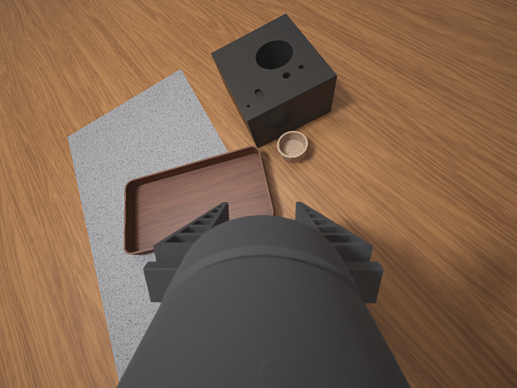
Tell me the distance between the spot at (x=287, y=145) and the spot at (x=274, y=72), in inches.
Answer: roughly 4 inches
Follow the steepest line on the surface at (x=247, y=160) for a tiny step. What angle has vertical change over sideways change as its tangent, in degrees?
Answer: roughly 1°
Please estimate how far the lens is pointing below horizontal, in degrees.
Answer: roughly 69°
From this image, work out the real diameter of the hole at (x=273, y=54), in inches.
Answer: roughly 2 inches
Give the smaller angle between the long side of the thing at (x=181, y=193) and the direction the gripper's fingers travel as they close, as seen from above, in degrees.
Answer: roughly 11°
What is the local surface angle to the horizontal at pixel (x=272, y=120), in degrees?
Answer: roughly 90°
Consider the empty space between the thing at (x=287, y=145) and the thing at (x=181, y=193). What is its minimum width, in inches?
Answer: roughly 1 inch
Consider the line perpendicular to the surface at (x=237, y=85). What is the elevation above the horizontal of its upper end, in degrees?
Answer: roughly 90°
